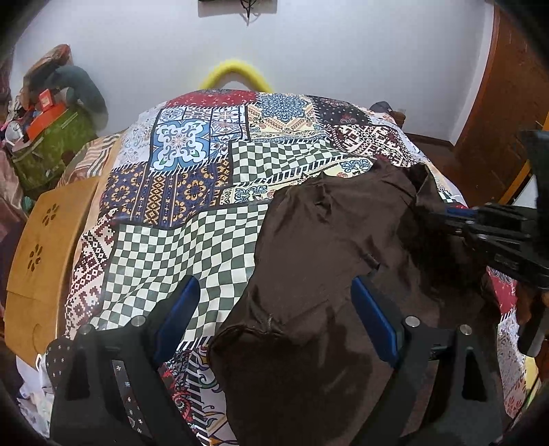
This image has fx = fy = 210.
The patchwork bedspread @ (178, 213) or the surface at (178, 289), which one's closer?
the surface at (178, 289)
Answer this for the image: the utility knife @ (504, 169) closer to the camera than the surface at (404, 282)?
can't see any utility knife
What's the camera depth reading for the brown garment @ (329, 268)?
0.186 m
